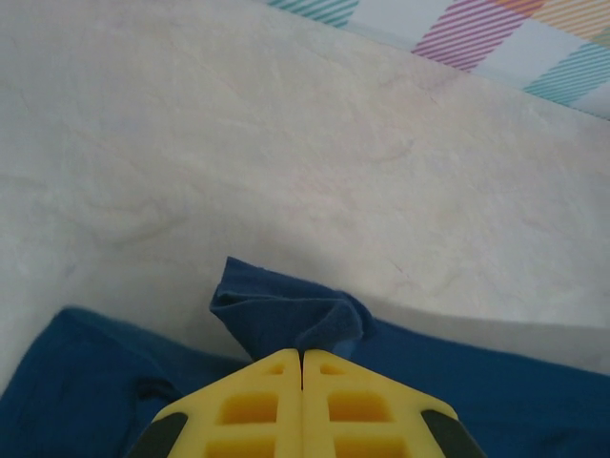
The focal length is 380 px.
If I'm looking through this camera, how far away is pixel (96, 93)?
approx. 28.9 cm
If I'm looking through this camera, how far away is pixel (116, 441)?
approx. 22.6 cm
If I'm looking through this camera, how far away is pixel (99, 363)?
approx. 23.5 cm
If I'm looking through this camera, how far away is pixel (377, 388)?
approx. 7.1 cm
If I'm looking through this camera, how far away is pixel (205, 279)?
approx. 27.8 cm
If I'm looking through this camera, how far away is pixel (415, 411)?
approx. 6.3 cm
